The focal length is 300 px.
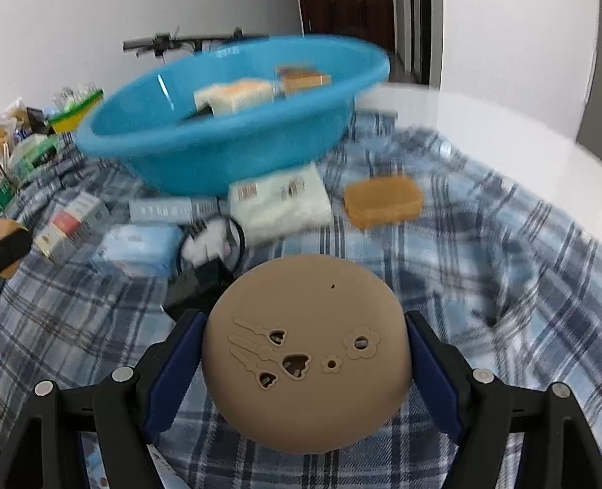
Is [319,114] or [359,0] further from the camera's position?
[359,0]

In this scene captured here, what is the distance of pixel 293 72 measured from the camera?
1.039 ft

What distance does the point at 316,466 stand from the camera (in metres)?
0.121

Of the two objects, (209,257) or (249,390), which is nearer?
(249,390)

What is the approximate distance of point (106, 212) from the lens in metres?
0.283

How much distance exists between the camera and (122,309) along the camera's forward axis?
0.200 m

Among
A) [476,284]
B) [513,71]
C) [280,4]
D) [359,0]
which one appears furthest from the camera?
[359,0]

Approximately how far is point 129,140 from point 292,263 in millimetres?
147

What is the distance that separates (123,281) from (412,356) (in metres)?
0.220

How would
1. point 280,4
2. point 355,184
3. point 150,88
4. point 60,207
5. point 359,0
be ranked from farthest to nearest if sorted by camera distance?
1. point 359,0
2. point 280,4
3. point 150,88
4. point 60,207
5. point 355,184

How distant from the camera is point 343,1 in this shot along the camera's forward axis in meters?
2.899

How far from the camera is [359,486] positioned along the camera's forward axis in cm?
11.0

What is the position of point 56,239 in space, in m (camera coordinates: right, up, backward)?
(-0.253, 0.003, -0.239)

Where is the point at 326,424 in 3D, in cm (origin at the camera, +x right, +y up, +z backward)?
(0.8, -5.6, -8.1)

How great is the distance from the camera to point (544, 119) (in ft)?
3.852

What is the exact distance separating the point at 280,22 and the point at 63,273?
3195 millimetres

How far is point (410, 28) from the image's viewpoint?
2.345m

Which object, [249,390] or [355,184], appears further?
[355,184]

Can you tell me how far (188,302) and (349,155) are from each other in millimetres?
214

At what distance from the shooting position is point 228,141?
0.649 ft

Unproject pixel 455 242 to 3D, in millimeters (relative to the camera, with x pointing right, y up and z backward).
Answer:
(116, 1, -206)

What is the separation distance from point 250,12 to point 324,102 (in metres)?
2.405

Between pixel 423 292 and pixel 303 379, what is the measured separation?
0.369 feet
